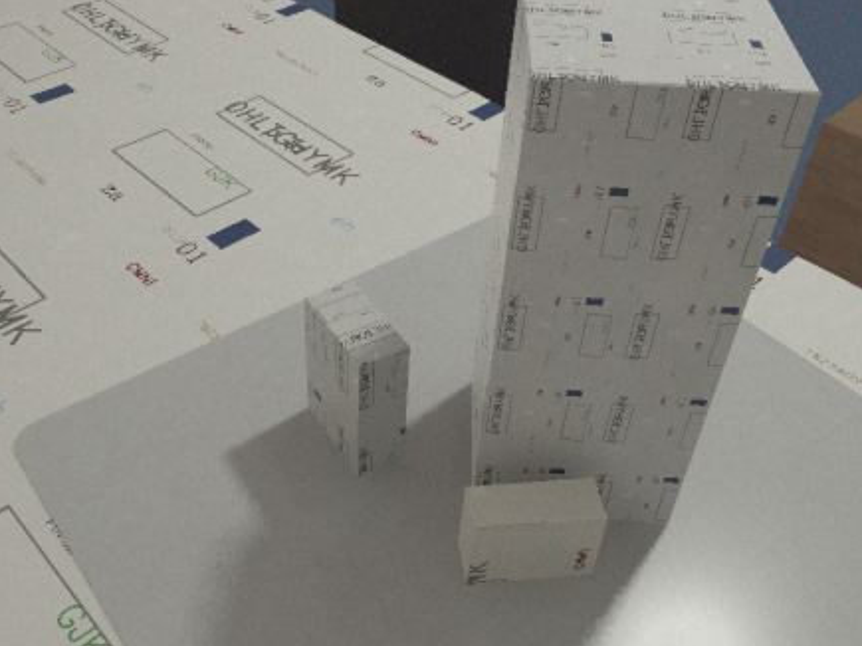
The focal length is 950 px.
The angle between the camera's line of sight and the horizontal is 42 deg.
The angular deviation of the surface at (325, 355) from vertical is 0 deg.
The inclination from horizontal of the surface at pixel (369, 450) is 90 deg.
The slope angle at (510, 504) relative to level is 0 deg.
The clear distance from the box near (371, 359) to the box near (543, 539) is 0.06m.
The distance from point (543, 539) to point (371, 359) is 0.12m.
